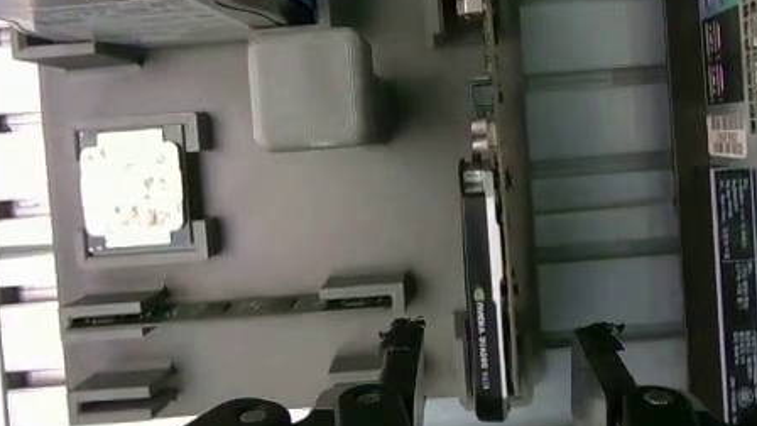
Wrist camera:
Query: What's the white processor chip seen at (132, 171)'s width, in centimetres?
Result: roughly 4.4 cm
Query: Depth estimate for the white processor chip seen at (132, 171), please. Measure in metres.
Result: Roughly 0.283 m from the viewpoint.
